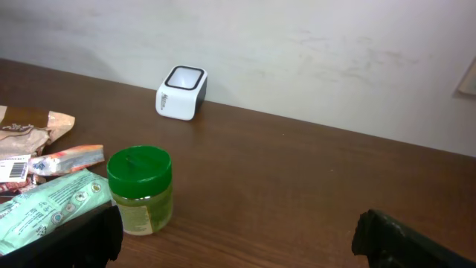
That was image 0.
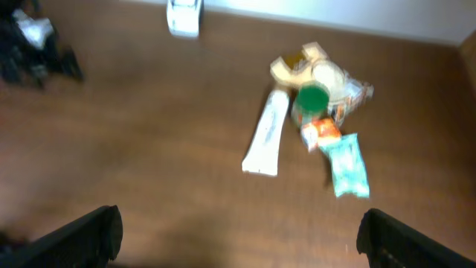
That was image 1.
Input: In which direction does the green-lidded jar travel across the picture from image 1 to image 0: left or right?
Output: left
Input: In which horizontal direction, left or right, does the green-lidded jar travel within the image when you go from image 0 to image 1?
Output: right
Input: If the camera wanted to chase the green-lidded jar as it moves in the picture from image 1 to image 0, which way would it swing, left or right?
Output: left
